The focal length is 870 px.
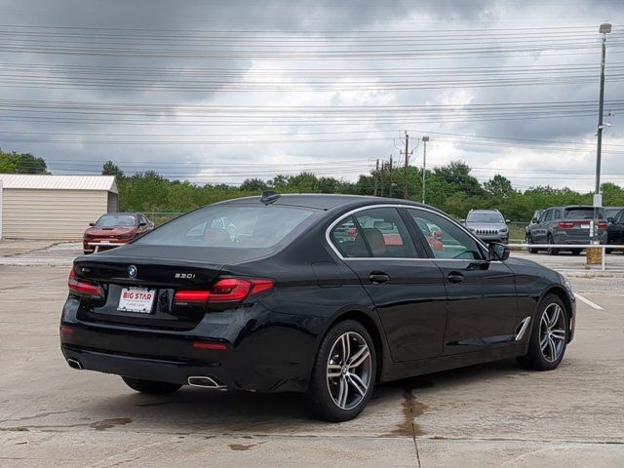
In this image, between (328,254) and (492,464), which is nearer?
(492,464)

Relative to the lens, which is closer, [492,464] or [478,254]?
[492,464]

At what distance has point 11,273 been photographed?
20.6 m

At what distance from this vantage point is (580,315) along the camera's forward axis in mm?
12523

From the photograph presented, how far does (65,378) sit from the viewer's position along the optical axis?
300 inches

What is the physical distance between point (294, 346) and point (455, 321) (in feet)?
6.19

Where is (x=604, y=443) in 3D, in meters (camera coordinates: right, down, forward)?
(1.83, 1.31, 5.45)

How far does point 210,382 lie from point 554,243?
89.9 feet

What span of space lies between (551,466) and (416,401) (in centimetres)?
186

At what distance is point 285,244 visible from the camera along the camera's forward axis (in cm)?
589

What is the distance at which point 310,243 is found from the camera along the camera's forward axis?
236 inches

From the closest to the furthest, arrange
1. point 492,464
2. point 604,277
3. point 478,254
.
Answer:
point 492,464
point 478,254
point 604,277

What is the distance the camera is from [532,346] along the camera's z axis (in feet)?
26.1

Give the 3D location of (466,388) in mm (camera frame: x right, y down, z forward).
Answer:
(1294, 1294, 7266)

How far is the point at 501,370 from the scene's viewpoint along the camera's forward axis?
8.19 metres

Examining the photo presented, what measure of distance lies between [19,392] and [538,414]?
4076 mm

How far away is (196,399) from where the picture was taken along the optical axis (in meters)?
6.83

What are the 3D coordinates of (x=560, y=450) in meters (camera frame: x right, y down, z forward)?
(1.51, 1.32, 5.27)

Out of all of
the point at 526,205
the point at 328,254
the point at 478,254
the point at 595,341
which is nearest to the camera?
the point at 328,254

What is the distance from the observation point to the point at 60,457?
5.09 metres

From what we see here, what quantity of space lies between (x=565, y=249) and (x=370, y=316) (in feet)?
92.9

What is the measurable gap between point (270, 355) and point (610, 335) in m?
6.26

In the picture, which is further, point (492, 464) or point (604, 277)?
point (604, 277)
